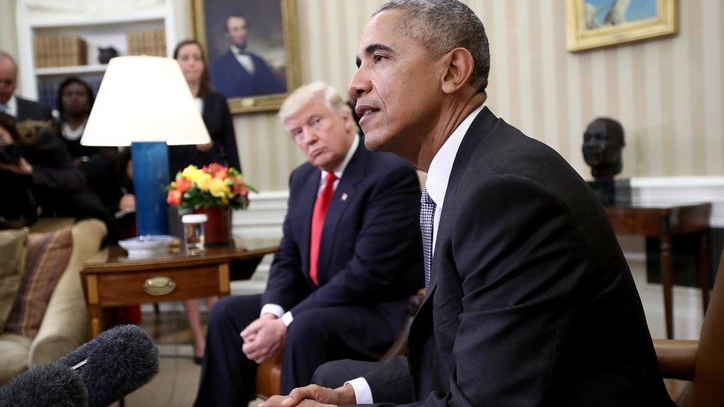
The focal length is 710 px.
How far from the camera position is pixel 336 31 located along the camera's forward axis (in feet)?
18.1

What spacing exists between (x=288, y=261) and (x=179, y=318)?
3012mm

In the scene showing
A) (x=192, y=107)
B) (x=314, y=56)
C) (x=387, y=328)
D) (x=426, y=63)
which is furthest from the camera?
(x=314, y=56)

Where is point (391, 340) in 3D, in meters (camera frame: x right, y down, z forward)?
(0.11, 0.49, 2.56)

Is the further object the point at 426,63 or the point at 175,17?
the point at 175,17

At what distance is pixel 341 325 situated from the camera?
2.51 metres

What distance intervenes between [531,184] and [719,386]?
80 centimetres

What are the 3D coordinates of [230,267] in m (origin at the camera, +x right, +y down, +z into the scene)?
(-0.57, 0.28, 3.11)

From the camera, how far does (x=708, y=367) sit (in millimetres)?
1603

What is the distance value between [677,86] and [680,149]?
0.36 meters

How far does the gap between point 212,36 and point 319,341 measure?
12.4 feet

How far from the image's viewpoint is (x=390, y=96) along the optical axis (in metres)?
1.45

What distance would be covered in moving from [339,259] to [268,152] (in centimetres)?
314

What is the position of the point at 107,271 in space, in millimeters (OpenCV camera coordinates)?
(-1017, 273, 2868)

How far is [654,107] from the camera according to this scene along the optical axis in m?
4.17

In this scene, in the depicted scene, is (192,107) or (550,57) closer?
(192,107)

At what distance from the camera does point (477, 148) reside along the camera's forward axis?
51.0 inches

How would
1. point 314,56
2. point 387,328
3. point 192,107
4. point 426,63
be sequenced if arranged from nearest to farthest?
point 426,63
point 387,328
point 192,107
point 314,56

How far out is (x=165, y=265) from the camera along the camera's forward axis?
290 centimetres

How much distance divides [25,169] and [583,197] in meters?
2.87

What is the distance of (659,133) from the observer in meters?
4.15

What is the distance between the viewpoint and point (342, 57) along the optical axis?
5498mm
